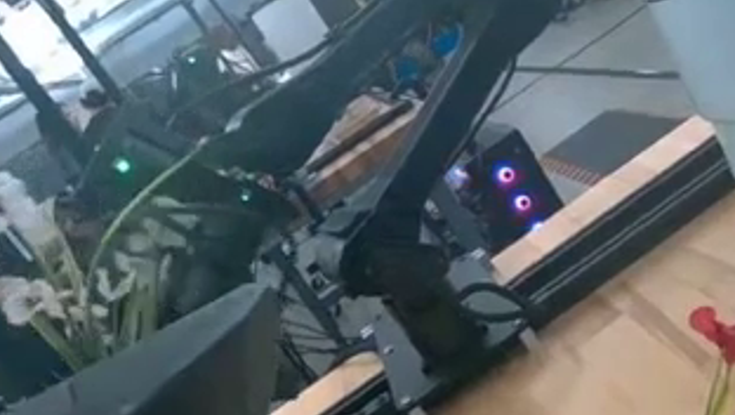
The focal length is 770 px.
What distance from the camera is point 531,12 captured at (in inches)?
24.09

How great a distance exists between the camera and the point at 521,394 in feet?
1.79

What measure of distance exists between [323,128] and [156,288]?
16.5 centimetres

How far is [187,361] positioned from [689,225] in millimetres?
599

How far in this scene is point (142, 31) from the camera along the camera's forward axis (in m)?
4.60

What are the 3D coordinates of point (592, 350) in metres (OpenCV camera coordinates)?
(0.166, 0.105, 0.540)

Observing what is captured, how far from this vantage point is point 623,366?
1.640 ft

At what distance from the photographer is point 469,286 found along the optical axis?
63.2cm

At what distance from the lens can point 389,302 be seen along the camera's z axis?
0.62 meters

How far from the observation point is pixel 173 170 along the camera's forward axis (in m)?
0.54

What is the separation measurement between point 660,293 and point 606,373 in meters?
0.09

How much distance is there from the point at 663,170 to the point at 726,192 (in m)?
0.07

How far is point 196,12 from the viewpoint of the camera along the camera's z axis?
4.63 metres

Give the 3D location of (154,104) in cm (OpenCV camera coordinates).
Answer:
(-15.0, -7.3, 55.9)

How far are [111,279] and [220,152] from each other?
112mm

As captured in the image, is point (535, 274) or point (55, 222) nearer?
point (55, 222)

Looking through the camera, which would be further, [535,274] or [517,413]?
[535,274]

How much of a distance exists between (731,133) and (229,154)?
13.75 inches

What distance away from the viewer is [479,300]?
0.63m

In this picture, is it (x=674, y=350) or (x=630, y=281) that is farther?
(x=630, y=281)

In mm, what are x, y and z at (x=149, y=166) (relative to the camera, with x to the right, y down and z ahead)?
(-146, -28, 537)
